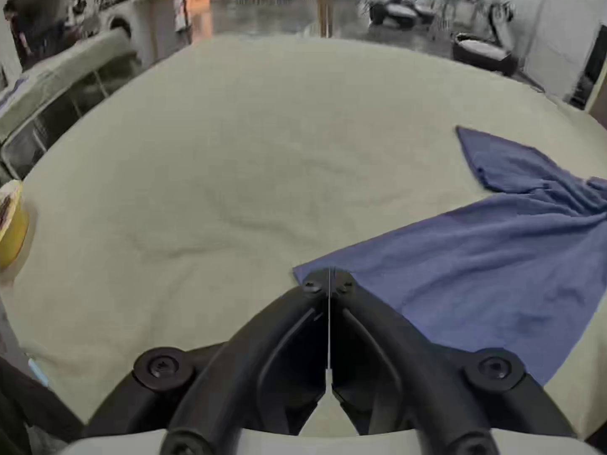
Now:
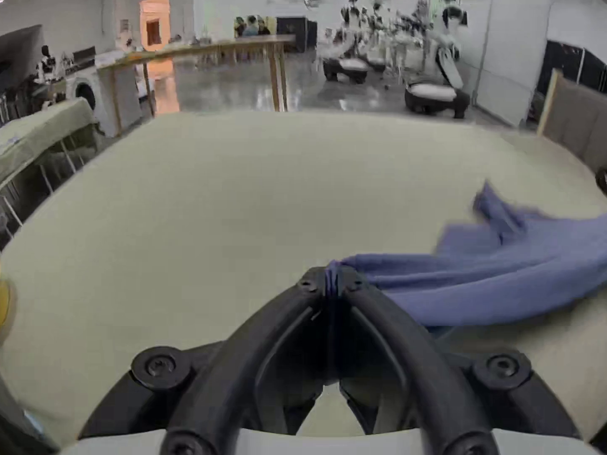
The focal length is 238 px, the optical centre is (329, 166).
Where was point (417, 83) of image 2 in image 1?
[466, 38]
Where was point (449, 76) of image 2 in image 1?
[500, 36]
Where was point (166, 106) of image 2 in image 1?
[202, 38]
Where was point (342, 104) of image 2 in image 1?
[387, 44]
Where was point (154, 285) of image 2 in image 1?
[210, 202]
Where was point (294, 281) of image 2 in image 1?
[380, 202]
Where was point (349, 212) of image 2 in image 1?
[427, 140]
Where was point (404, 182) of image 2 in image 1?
[475, 123]
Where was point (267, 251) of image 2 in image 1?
[346, 169]
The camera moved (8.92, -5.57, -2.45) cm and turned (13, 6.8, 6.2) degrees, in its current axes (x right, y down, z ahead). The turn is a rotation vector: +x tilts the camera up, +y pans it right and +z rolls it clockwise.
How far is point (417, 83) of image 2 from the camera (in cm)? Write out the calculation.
Same point in image 1: (466, 38)
Lens distortion: too large to triangulate
Depth by eye ≈ 242.2 cm
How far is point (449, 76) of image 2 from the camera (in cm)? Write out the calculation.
Same point in image 1: (500, 36)
Lens distortion: too large to triangulate
Depth by eye ≈ 224.9 cm
